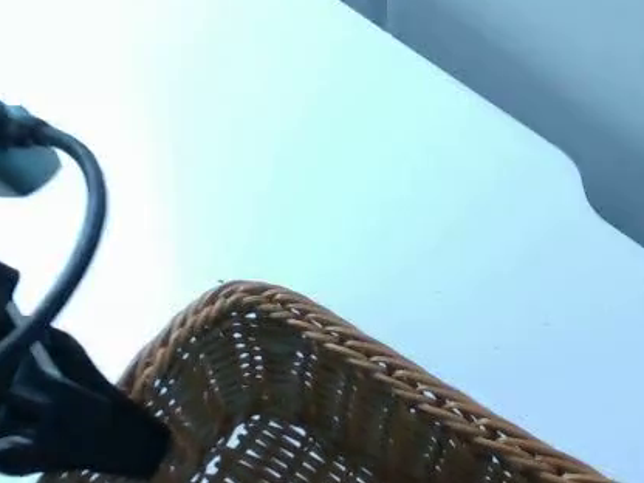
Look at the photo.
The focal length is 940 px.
The spot at (366,284) or the spot at (370,435): which one is farther away from the camera? Use a full sentence.
Answer: When the spot at (366,284) and the spot at (370,435) are compared by camera distance, the farther is the spot at (366,284).
Out of the spot at (485,262) and the spot at (174,67), which is closer in? Use a full sentence.
Answer: Between the spot at (485,262) and the spot at (174,67), the one that comes first in depth is the spot at (485,262).
Tell me the distance between the spot at (564,339) and the spot at (370,435). Use a full sentence.
Answer: The spot at (564,339) and the spot at (370,435) sit about 17.4cm from each other.
How far from the camera would you say the spot at (592,392) is? Use a full sentence.
Answer: The distance between the lens and the spot at (592,392) is 59.4cm.
Need the camera-distance difference: the spot at (564,339) minus the spot at (75,455). Use a full sentence.
Answer: The depth of the spot at (564,339) exceeds that of the spot at (75,455) by 28.9cm.
How far apart, point to point, are the spot at (485,262) and the spot at (174,67)? Use a full sentence.
Answer: The vector from the spot at (485,262) to the spot at (174,67) has a length of 30.4cm.
